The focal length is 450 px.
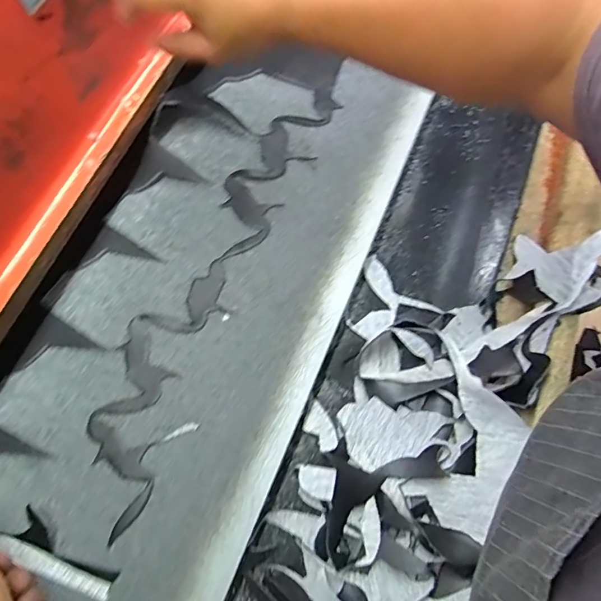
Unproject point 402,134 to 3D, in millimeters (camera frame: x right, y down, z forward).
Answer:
(127, -206, 556)

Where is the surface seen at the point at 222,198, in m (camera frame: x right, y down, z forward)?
(-0.090, -0.117, 0.515)

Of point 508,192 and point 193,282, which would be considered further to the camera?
point 508,192

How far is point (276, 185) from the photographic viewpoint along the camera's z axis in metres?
0.525

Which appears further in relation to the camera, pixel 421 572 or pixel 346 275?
pixel 346 275

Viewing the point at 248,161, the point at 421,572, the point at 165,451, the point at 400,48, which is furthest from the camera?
the point at 248,161

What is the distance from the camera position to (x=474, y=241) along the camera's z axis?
0.528 metres

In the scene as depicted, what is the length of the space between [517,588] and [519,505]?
62mm

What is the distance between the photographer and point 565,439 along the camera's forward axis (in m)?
0.260

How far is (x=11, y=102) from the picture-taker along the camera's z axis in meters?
0.359

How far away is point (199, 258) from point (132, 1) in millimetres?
236

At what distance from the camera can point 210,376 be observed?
0.446 m

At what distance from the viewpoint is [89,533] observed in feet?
1.286

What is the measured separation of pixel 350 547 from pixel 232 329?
0.781ft

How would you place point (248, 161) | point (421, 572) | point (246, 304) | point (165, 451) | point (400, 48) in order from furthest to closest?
point (248, 161) > point (246, 304) > point (165, 451) > point (421, 572) > point (400, 48)

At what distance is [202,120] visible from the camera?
0.549m

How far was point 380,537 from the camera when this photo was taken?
399 millimetres

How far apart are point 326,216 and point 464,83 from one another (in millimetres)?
211

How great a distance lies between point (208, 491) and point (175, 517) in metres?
0.035

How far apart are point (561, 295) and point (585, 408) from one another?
227mm

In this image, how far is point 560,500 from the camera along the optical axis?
0.799 feet

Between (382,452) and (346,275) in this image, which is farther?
(346,275)

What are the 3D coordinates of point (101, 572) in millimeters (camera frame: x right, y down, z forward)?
(-171, 234, 383)
